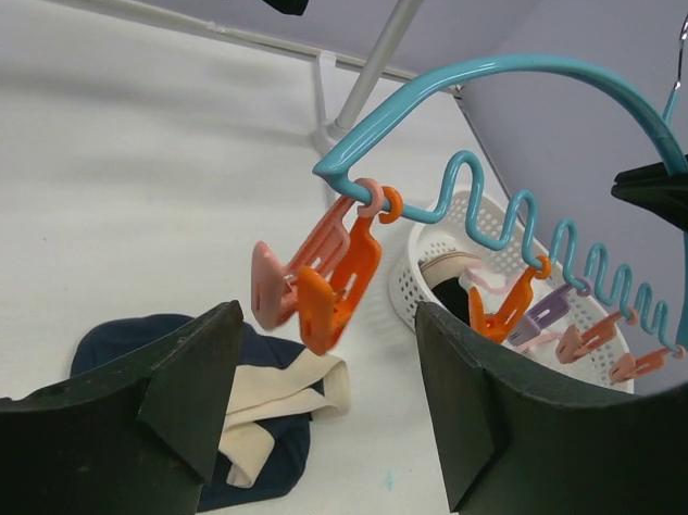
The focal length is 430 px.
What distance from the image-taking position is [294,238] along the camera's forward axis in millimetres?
513

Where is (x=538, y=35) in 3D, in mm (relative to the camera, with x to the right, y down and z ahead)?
(369, -422, 803)

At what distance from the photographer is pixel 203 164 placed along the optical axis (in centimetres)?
50.3

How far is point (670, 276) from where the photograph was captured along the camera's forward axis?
646 millimetres

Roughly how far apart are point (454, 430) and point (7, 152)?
478mm

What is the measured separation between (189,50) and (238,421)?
0.502 meters

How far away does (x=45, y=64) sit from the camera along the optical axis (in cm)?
46.7

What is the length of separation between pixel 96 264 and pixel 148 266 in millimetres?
44

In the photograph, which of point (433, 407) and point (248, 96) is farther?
point (248, 96)

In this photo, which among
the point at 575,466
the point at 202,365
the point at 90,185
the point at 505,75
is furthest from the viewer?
the point at 505,75

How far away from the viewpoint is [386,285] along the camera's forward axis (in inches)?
21.49

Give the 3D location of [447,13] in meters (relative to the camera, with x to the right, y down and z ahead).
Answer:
(0.185, -0.437, 0.760)

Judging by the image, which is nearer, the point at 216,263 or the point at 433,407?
the point at 433,407

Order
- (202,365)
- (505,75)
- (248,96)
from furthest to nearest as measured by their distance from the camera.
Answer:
(505,75), (248,96), (202,365)

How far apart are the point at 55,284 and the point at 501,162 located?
80.9 cm

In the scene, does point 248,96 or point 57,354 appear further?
point 248,96

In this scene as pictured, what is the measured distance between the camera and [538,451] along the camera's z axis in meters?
0.058

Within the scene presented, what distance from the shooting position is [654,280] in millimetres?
663

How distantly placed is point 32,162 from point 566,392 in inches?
19.34

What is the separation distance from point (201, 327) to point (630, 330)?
2.557 ft

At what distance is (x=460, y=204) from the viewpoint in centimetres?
60.2

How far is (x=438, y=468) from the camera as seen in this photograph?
1.487 ft

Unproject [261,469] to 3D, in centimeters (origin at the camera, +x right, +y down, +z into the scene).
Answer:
(-7.1, 18.2, 35.9)
